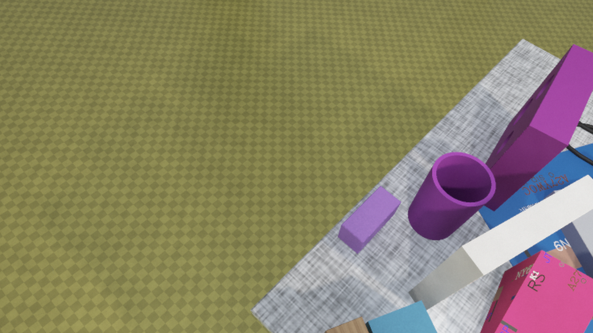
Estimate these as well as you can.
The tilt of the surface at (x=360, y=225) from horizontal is 0 degrees.
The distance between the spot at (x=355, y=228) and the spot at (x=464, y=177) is 15.4 cm.
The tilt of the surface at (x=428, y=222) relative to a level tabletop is 88 degrees.
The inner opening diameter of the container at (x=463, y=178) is 6.4 cm.
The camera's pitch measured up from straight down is 34 degrees.
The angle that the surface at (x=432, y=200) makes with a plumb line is 1 degree.
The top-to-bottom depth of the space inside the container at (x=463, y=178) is 10.1 cm.
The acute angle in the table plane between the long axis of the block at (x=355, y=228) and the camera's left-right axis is 45 degrees.
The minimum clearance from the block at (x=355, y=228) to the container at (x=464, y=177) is 1.9 cm.
